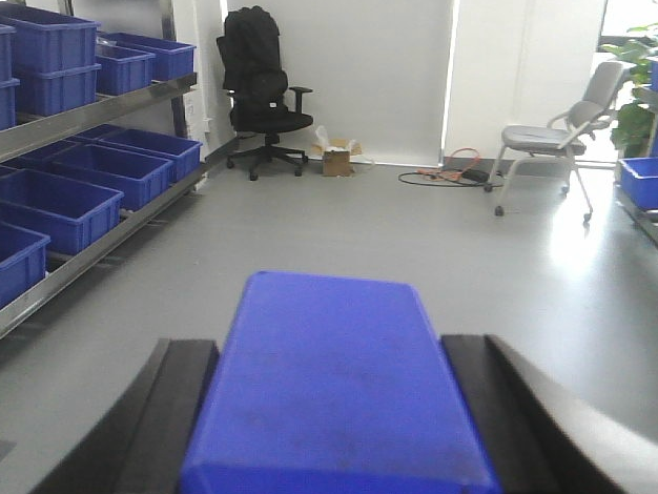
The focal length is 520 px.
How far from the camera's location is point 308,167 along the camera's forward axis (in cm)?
383.4

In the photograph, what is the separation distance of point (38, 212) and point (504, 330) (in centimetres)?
179.5

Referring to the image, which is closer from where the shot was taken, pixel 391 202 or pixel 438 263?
pixel 438 263

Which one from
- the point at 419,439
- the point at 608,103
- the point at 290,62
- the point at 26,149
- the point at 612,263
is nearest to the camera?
the point at 419,439

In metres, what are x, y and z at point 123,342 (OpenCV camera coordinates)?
(-0.739, 0.342, 1.894)

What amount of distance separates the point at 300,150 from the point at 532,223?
5.758 feet

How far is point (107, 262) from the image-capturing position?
2466mm

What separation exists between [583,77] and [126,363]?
10.332ft

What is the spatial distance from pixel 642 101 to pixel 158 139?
2.60 metres

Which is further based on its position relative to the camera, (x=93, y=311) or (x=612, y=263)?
(x=612, y=263)

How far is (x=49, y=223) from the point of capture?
6.483 feet

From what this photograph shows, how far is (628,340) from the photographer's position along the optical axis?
1889 mm

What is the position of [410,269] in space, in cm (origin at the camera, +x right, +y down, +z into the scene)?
(37.1, 10.2, 238.0)

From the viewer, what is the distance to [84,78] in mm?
1886

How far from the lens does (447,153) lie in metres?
3.67

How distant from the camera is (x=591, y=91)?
113.89 inches

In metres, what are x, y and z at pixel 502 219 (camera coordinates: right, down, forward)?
(0.974, -0.158, 2.931)

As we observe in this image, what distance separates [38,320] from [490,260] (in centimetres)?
193.8

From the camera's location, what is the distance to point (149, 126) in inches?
121.69

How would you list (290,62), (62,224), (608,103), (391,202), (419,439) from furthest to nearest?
(290,62), (391,202), (608,103), (62,224), (419,439)

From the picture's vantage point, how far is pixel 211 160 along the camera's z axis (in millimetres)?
3615

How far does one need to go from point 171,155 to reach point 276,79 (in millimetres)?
1137

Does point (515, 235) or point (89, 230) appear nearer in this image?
point (89, 230)
